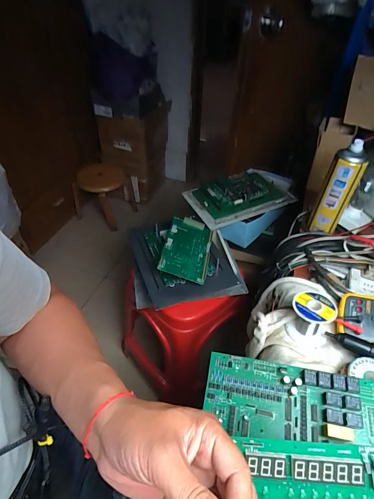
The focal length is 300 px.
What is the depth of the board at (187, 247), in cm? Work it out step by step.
Endpoints: (197, 221), (179, 277)
Physical size ≈ 15.8 cm
Apparent size = √((197 − 179)² + (277 − 221)²) = 59 px
Distance from the camera = focal length × physical size / apparent size = 300 × 15.8 / 59 = 80.3 cm
